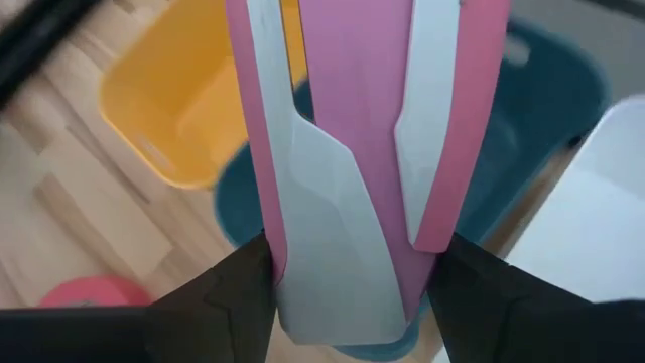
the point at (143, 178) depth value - 12 inches
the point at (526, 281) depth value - 3 inches
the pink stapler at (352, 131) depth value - 3 inches
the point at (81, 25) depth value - 16 inches
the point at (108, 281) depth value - 10 inches
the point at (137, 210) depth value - 12 inches
